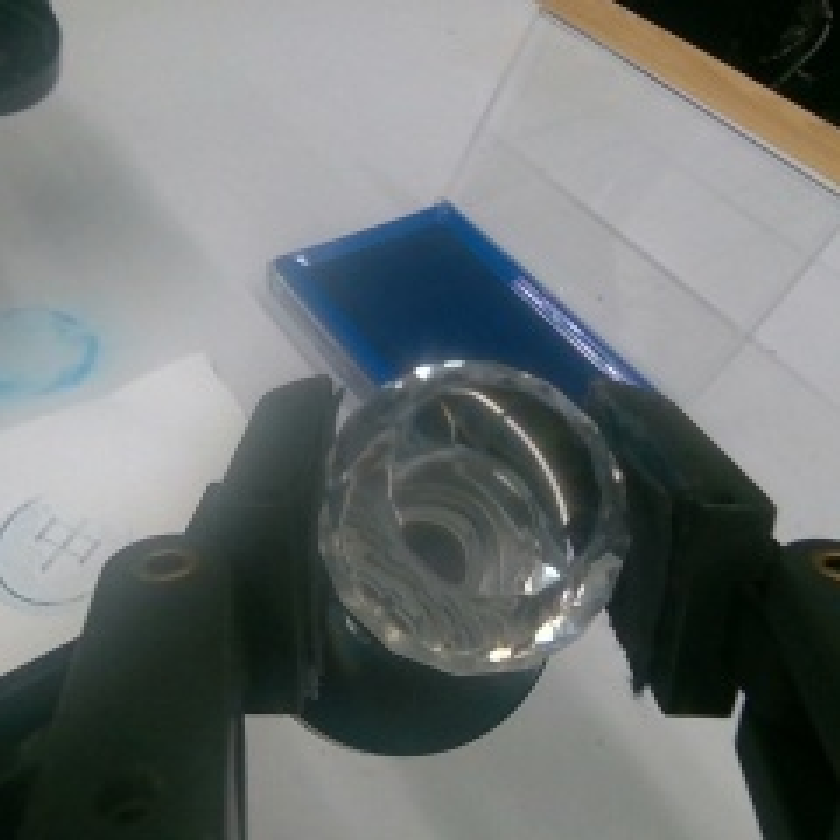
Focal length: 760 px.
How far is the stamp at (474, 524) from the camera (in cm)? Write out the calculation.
Real span ~ 3.5 cm
Opposite edges: (474, 362), (474, 673)
Span in pixels = 673 - 362 = 311 px
Distance = focal length * real span / span in pixels = 760 * 3.5 / 311 = 8.6 cm
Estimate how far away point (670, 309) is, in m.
0.322
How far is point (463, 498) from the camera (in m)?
0.089
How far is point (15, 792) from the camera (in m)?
0.060
